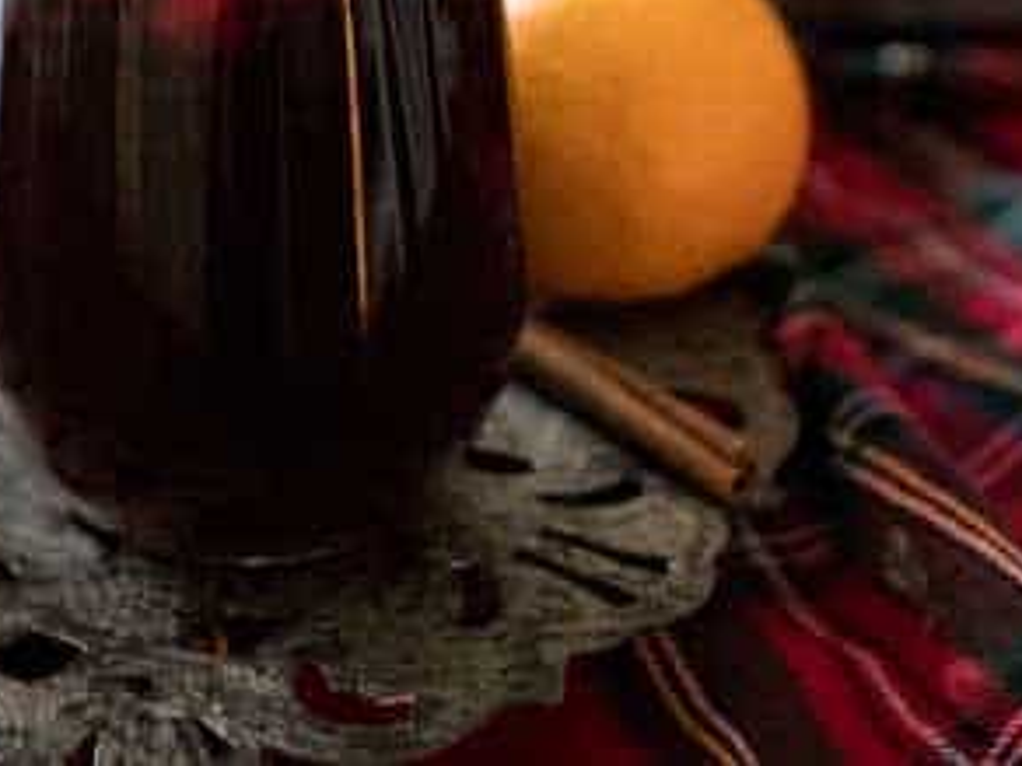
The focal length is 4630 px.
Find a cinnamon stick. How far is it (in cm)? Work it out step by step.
Location: (635, 410)
Edges: (523, 337), (750, 480)
Span in pixels = sqrt((750 - 523)**2 + (480 - 337)**2) = 268 px
Physical span ~ 4.3 cm
Depth = focal length * physical span / span in pixels = 4630 * 4.3 / 268 = 74.3 cm
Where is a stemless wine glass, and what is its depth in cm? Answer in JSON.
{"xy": [239, 173], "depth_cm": 66.6}
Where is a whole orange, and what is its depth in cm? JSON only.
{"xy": [645, 110], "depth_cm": 75.3}
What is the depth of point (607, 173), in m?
0.753
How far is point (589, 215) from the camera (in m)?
0.757
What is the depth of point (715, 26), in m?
0.763
